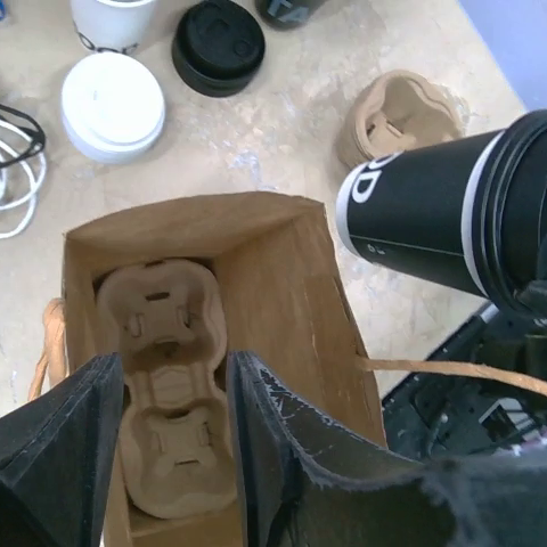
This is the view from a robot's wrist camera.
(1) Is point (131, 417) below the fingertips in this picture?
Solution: Yes.
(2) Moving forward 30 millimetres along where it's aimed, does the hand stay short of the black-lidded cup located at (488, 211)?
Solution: Yes
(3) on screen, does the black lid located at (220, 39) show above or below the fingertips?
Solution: The black lid located at (220, 39) appears above the fingertips in the shot.
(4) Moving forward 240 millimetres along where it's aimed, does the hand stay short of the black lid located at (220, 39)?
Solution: Yes
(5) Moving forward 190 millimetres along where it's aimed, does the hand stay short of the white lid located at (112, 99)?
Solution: Yes
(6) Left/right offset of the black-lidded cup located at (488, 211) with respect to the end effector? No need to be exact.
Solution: 12 centimetres to the right to line up with the black-lidded cup located at (488, 211).
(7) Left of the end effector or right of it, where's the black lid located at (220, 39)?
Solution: Right, no doubt.
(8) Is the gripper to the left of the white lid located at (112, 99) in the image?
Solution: No
